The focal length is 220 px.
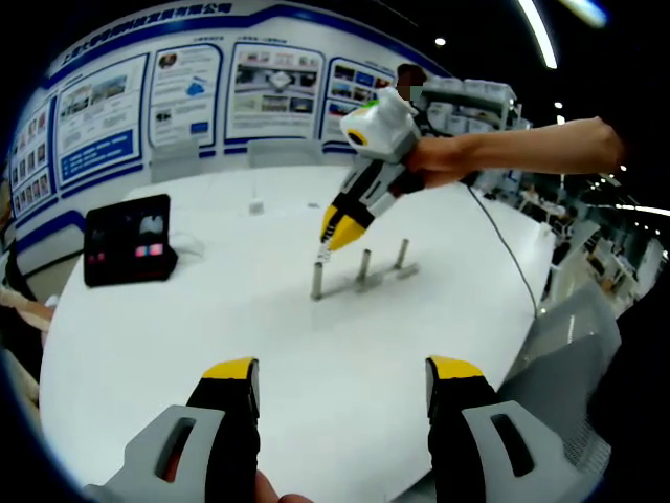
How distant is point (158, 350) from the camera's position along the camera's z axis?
18.4 cm

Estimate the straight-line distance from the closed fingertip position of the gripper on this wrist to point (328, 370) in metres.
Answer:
0.121

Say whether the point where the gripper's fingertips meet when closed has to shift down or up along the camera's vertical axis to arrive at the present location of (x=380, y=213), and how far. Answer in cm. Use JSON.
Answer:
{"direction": "up", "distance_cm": 10.8}

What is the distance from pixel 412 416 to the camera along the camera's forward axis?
0.175 m

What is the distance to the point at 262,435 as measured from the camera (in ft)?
0.473

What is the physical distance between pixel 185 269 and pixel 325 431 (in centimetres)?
32.4

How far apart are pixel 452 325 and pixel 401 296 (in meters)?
0.095

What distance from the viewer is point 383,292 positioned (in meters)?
0.340

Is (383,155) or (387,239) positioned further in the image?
(387,239)

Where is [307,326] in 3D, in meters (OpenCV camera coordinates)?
(-0.039, 0.087, 0.267)

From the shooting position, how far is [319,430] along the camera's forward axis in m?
0.159

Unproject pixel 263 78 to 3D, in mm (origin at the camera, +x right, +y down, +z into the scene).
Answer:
(-700, -1657, 1478)

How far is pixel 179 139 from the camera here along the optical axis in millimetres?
1403

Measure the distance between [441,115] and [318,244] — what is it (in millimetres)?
2832

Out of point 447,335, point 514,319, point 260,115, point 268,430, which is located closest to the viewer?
point 268,430

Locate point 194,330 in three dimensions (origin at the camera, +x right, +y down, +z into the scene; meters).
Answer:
(-0.181, 0.092, 0.225)

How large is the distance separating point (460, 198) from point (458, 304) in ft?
3.083

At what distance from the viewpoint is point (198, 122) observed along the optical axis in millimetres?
1415

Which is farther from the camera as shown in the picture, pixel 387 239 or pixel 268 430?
pixel 387 239

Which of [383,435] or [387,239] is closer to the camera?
[383,435]

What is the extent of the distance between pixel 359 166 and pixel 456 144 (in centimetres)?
13.1

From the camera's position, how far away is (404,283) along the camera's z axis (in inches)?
14.37

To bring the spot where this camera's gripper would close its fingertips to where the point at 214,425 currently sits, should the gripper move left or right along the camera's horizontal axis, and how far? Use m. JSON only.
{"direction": "left", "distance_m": 0.040}

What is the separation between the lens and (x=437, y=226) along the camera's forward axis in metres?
0.619

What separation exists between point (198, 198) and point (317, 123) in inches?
76.13

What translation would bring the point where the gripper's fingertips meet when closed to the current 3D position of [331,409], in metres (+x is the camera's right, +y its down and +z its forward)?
(-0.011, 0.089, 0.064)

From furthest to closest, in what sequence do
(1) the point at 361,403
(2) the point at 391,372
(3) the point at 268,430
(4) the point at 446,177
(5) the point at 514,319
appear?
(5) the point at 514,319 > (4) the point at 446,177 > (2) the point at 391,372 > (1) the point at 361,403 > (3) the point at 268,430
